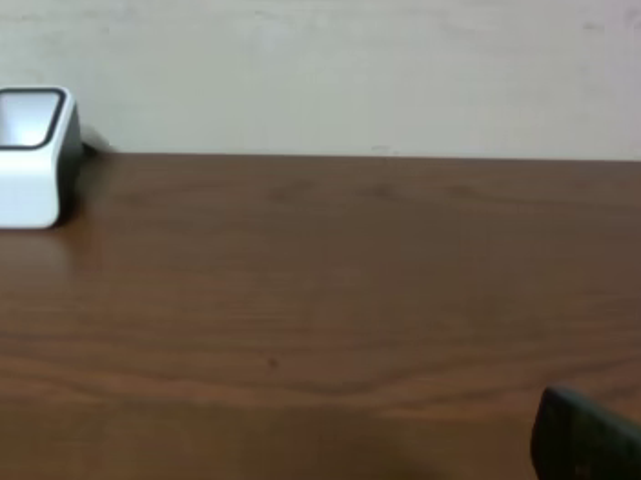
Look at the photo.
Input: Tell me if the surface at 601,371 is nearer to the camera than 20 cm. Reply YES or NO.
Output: NO.
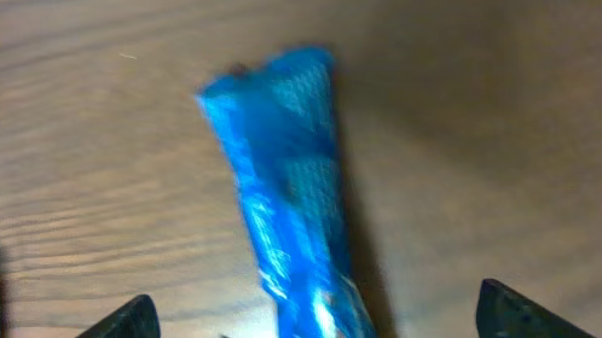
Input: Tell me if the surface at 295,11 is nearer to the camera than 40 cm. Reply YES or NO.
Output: YES.
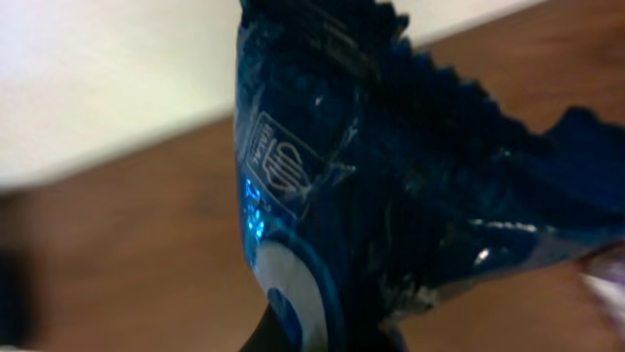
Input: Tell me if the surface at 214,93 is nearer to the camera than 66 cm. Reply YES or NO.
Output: YES.
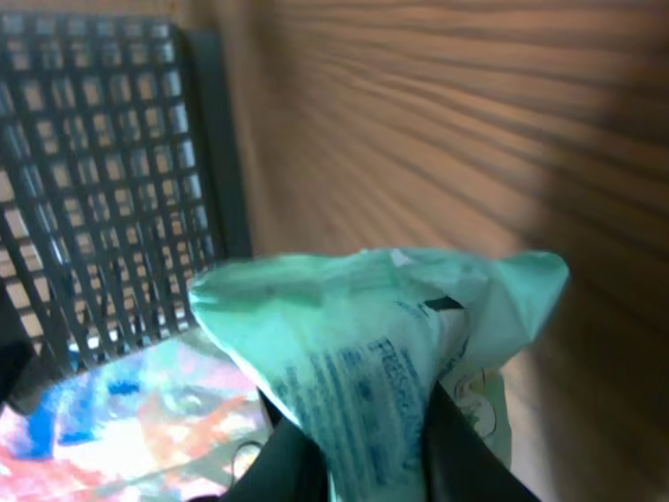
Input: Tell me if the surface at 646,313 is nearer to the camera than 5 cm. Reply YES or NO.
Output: NO.
